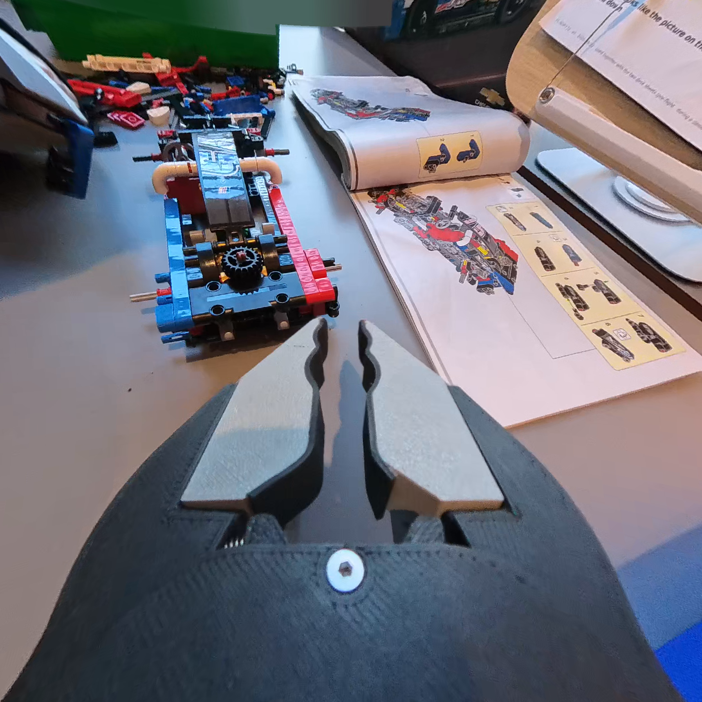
What's farther from the viewpoint: point (36, 230) or point (58, 124)? Reply in plain English.
I think point (36, 230).
Estimate how far from the lens point (304, 152) is. A rough figure will do. Reply in plain English.
About 0.33 metres from the camera.
Could you estimate how far point (271, 185) is from the camera? A rough figure will do. Reply in plain English.
0.22 metres, roughly.
Distance of point (668, 480) from the lens? A rough figure will do. Reply in plain English.
Close to 0.18 metres.
How far does the camera sit from point (321, 284)? A rough figure will do. Reply in plain English.
Depth: 0.17 metres.
What's the distance to point (320, 344) from the camera position? A rough figure will do. Reply in plain English.
It's about 0.12 metres away.
